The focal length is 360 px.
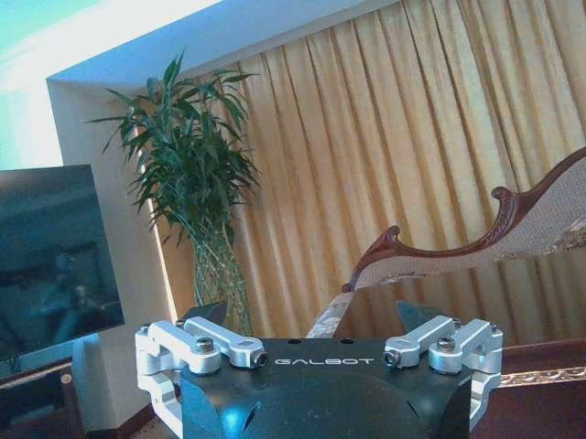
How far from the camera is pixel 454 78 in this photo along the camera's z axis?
2.300 m

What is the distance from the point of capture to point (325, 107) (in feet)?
8.368

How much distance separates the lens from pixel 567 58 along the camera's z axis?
7.149ft

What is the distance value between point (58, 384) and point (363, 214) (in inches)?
77.70

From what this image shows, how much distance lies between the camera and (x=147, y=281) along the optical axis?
2.668m

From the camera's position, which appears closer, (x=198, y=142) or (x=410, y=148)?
(x=198, y=142)

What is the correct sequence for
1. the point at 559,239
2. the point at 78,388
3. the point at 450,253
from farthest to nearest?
the point at 78,388
the point at 450,253
the point at 559,239

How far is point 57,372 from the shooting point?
5.619 ft

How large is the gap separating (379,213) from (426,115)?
2.336 feet

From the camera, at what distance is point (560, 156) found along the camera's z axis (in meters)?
2.187

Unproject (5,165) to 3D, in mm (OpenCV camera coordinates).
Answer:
(-1859, -381, 2297)

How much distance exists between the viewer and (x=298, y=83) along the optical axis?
2.595 metres

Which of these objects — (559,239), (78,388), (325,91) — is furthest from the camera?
(325,91)

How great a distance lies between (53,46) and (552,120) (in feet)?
10.136

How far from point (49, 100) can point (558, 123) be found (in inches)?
123.31

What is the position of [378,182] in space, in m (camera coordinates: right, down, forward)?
(0.574, -0.286, 2.461)

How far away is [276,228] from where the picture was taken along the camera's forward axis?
2.653 m

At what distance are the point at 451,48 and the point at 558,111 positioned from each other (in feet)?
2.495

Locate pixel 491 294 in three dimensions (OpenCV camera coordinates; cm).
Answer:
(31.1, 11.0, 56.6)

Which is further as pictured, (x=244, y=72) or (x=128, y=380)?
(x=244, y=72)

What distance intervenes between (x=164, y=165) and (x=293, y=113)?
106.9cm

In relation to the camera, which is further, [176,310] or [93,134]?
[176,310]

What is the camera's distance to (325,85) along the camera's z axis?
254.4 centimetres
